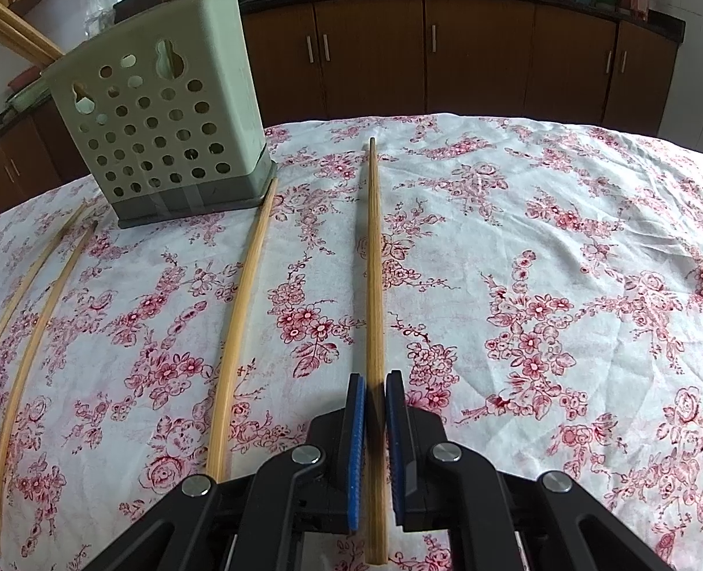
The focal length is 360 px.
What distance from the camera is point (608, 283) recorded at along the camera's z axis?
0.500ft

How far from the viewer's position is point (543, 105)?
1172 mm

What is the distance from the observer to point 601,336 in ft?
0.432

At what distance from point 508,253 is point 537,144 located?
15.6 centimetres

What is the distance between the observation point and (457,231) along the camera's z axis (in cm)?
19.0

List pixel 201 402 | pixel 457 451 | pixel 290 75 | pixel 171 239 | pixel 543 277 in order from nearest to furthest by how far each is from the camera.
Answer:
pixel 457 451 < pixel 201 402 < pixel 543 277 < pixel 171 239 < pixel 290 75

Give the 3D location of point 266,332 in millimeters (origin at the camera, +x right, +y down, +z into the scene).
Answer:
(-38, 21, 156)

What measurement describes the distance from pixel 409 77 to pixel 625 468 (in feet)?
4.498

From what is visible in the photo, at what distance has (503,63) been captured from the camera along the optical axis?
1.070 meters

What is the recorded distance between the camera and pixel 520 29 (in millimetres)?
952

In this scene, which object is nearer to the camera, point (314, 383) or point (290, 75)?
point (314, 383)

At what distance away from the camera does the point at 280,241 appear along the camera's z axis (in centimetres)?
19.9

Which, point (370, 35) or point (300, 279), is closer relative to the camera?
point (300, 279)

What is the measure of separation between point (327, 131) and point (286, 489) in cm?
29.3

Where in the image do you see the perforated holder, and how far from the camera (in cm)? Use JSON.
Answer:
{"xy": [167, 128], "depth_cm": 18.2}

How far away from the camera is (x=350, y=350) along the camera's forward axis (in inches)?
5.73

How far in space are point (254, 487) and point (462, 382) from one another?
0.300 ft

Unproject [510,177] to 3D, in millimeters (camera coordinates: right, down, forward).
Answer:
(111, -77, 226)
